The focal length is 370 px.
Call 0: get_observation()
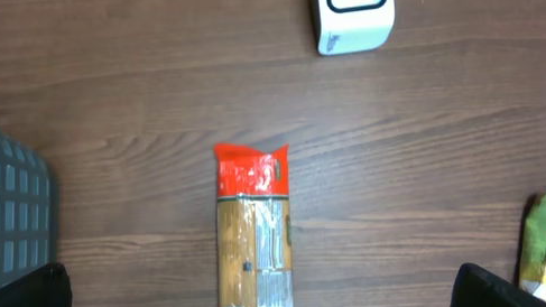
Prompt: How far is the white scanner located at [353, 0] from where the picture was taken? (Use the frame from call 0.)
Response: About 43.5 centimeters from the camera.

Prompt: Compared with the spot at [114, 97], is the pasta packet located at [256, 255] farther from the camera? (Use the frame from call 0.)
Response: no

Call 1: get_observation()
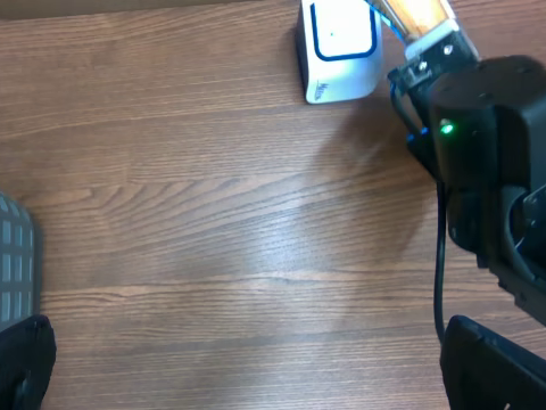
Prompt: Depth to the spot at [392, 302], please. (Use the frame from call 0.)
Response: Looks like 43.2 centimeters.

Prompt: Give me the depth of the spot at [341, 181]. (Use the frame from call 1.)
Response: That's 47.6 centimeters.

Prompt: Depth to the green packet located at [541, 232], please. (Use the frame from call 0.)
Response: Around 43.1 centimeters.

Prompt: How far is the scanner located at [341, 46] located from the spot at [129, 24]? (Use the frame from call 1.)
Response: My estimate is 29.7 centimeters.

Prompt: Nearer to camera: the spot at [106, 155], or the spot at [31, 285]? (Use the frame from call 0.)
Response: The spot at [31, 285], by the look of it.

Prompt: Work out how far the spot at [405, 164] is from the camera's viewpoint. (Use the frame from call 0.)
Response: About 46.6 centimeters from the camera.

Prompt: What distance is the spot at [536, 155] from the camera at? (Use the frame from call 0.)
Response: 47.5 centimeters, roughly.

